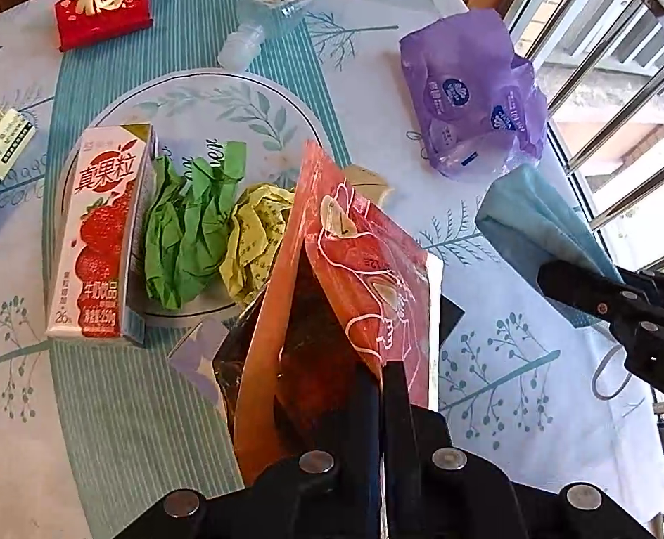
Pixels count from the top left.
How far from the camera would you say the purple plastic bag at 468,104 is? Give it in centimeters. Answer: 30.4 cm, roughly.
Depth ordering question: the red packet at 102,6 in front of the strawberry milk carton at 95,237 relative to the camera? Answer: No.
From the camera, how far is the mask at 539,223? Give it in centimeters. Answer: It's 17.4 cm away.
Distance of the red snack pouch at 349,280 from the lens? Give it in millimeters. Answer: About 129 mm from the camera.
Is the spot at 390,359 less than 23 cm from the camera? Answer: Yes.
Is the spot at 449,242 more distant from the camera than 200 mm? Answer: Yes.
